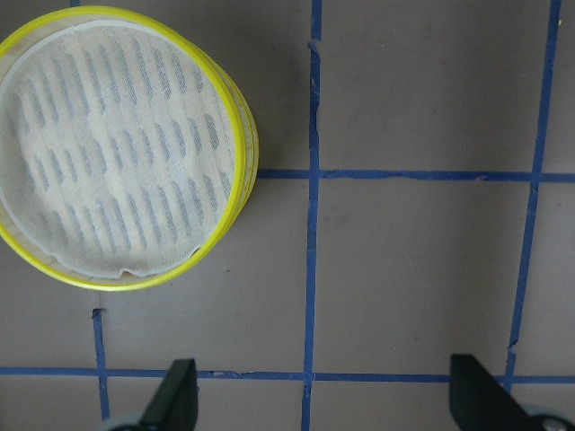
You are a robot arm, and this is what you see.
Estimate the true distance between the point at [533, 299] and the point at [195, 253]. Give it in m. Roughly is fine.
0.38 meters
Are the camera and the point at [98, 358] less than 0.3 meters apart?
No
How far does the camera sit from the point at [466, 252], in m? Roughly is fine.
0.45 meters
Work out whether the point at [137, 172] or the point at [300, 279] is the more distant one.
The point at [300, 279]
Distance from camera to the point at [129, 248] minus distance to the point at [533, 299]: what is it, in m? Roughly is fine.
-0.10 meters
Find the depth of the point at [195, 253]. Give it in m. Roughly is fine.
0.34 meters
